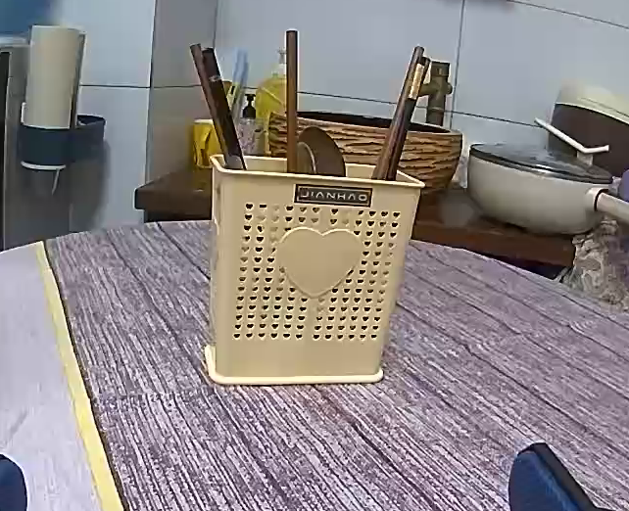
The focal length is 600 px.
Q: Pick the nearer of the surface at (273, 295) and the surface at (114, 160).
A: The surface at (273, 295)
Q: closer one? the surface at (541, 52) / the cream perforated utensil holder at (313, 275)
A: The cream perforated utensil holder at (313, 275)
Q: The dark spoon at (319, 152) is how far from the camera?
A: Approximately 43.6 centimetres
